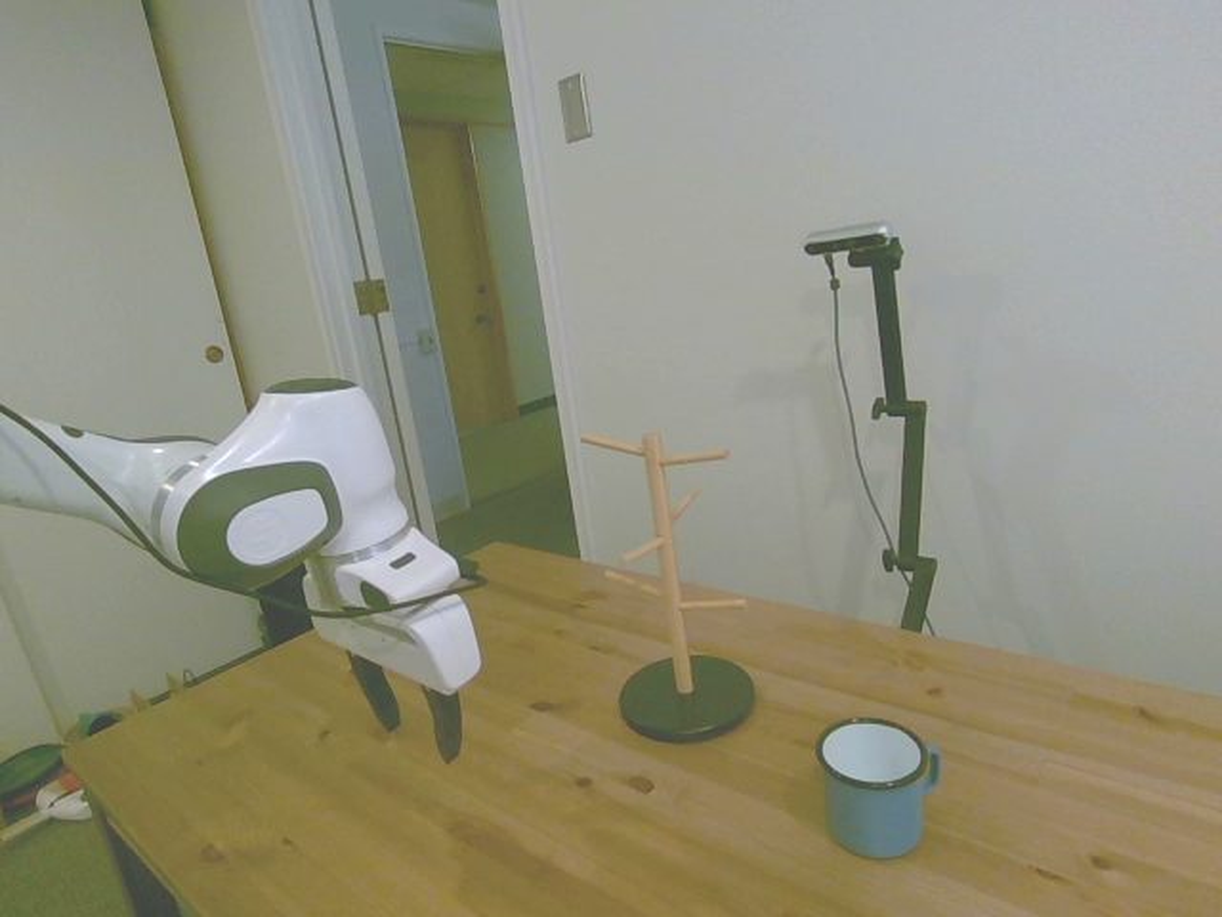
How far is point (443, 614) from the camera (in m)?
0.582
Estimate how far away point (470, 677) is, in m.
0.596
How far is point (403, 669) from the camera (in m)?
0.622
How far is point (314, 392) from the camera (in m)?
0.545
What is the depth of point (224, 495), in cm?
49.0
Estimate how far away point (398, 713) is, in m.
0.718
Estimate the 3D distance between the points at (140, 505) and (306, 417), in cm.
13.2
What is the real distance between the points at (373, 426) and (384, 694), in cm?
27.9
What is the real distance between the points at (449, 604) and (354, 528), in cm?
9.4
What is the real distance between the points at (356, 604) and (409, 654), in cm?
6.0
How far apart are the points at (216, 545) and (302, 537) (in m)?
0.054
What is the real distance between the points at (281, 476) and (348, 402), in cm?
7.7
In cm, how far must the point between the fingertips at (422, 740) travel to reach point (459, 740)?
5.3
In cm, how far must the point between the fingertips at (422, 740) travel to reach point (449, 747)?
5.3
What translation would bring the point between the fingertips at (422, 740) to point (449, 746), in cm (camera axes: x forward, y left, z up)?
-4.1, -3.3, 1.0
